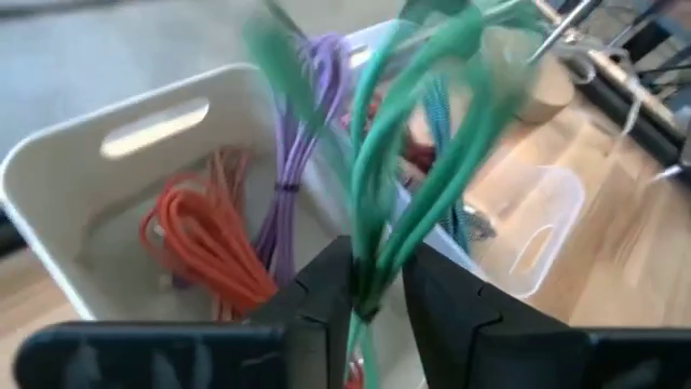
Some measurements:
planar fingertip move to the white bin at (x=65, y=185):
Left by 144 mm; up by 5 mm
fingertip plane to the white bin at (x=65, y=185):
59 mm
